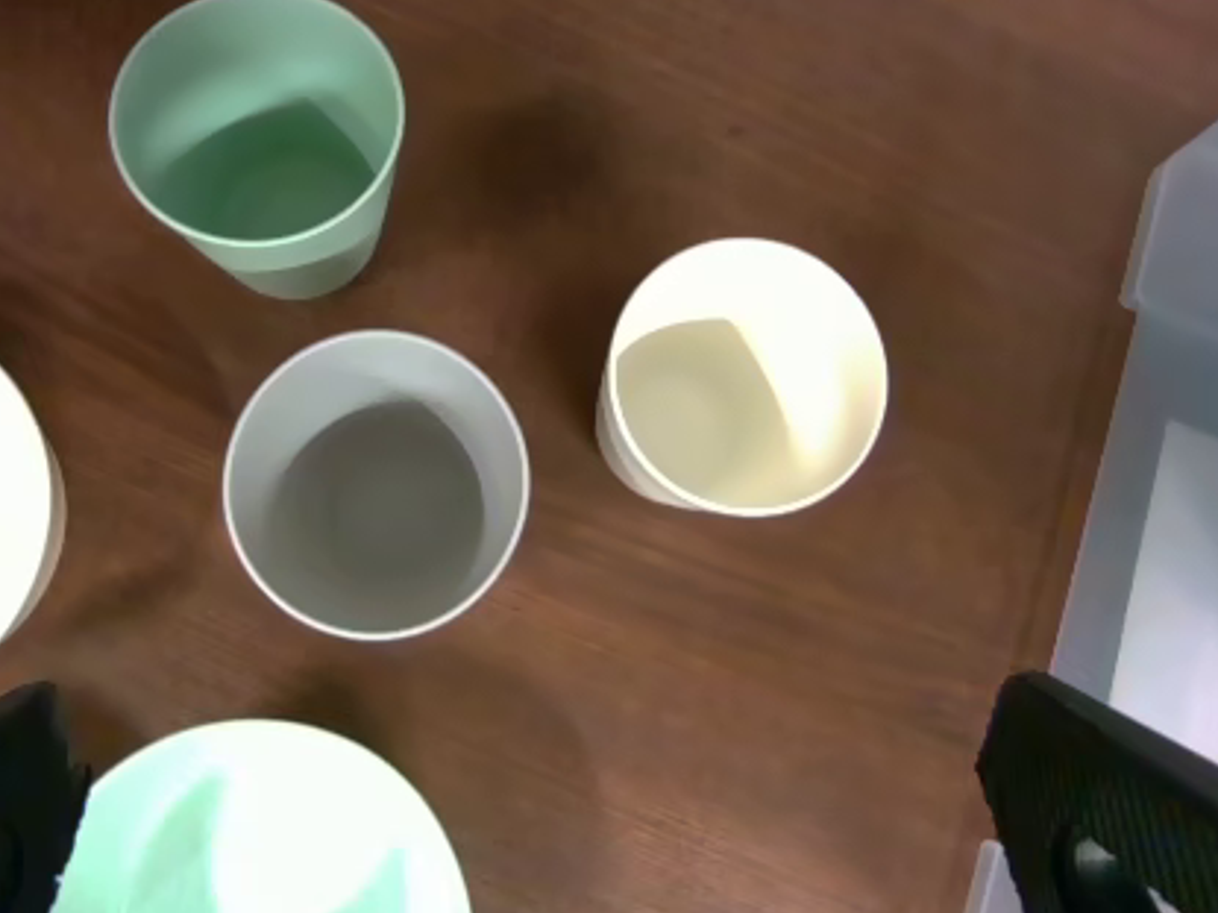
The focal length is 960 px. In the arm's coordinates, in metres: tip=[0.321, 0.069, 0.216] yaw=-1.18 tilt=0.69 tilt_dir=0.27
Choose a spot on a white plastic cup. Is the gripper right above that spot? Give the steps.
White plastic cup: pixel (746, 362)
Where the gripper would land: (466, 650)
Error right in the image ≈ 0.093 m
Error up in the image ≈ 0.096 m
Image right, in the arm's axes = (cos(yaw), sin(yaw)) = (cos(-1.18), sin(-1.18)) = (0.381, -0.925)
Image up, in the arm's axes = (-sin(yaw), cos(yaw)) = (0.925, 0.381)
Move = error right × image right + error up × image up = 0.093 × (0.381, -0.925) + 0.096 × (0.925, 0.381) = (0.124, -0.049) m
New position = tip + move = (0.321, 0.069) + (0.124, -0.049) = (0.445, 0.020) m
Distance to move = √(0.124² + (-0.049)²) = 0.133 m
Lined up (within 0.02 m)? 0.133 ≥ 0.02, so no
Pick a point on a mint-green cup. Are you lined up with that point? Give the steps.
Mint-green cup: pixel (256, 101)
Where the gripper would land: (466, 650)
Error right in the image ≈ -0.073 m
Error up in the image ≈ 0.170 m
Image right, in the arm's axes = (cos(yaw), sin(yaw)) = (cos(-1.18), sin(-1.18)) = (0.381, -0.925)
Image up, in the arm's axes = (-sin(yaw), cos(yaw)) = (0.925, 0.381)
Move = error right × image right + error up × image up = -0.073 × (0.381, -0.925) + 0.170 × (0.925, 0.381) = (0.129, 0.132) m
New position = tip + move = (0.321, 0.069) + (0.129, 0.132) = (0.450, 0.201) m
Distance to move = √(0.129² + 0.132²) = 0.185 m
Lined up (within 0.02 m)? 0.185 ≥ 0.02, so no
